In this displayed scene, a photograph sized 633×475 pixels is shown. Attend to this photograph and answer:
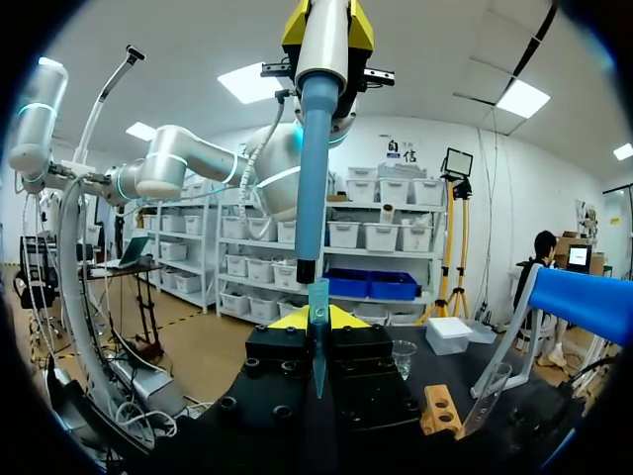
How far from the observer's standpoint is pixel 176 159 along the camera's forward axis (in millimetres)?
392

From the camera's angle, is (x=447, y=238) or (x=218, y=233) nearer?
(x=447, y=238)

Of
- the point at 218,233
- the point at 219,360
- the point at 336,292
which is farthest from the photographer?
the point at 218,233

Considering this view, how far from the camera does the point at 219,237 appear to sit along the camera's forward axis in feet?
7.113

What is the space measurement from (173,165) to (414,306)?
2290 mm

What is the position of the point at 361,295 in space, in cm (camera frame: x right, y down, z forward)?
(35.6, 55.9, 173.5)

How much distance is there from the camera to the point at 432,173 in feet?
7.053

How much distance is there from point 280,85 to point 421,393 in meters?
2.495

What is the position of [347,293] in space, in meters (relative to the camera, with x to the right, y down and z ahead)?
(0.236, 0.544, 1.760)

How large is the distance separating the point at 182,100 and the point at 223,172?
256.7 cm

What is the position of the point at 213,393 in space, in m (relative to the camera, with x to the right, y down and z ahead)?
(-0.696, 1.051, 0.906)

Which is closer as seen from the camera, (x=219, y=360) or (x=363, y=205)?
(x=219, y=360)

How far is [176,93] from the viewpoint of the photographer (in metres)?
1.706

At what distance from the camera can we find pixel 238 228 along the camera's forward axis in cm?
213.4

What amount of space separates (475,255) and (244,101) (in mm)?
3324

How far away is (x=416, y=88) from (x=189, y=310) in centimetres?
372.1

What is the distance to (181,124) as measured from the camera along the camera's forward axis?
2.481 metres

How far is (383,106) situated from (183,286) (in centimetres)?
352.0

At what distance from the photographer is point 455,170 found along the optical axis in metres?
1.430

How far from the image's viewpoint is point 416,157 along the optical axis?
220.2cm

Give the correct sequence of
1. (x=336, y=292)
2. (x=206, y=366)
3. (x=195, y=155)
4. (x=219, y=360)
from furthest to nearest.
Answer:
(x=336, y=292) > (x=219, y=360) > (x=206, y=366) > (x=195, y=155)

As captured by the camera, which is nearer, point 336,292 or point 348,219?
point 336,292

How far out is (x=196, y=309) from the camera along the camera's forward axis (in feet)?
7.252
